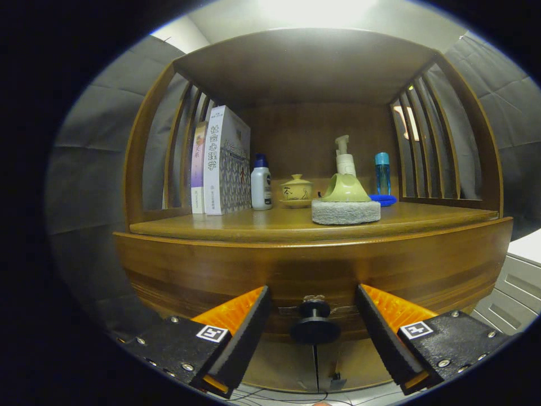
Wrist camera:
The camera is separated from point (x=296, y=271) by 142 mm.
As the crow flies, the wooden drawer near (x=226, y=276) to point (x=220, y=149) is 270 mm.
Between point (x=398, y=270) and point (x=151, y=221), the more distant from the lens is point (x=151, y=221).
The wooden drawer near (x=226, y=276) is at a depth of 155 mm.
The depth of point (x=220, y=149) is 336 mm.
Point (x=358, y=195) appears at a camera distance of 172 mm.
Relative to the camera, point (x=257, y=285) sits at a depth of 149 mm.
From the lens, point (x=293, y=272) is about 142 mm away.
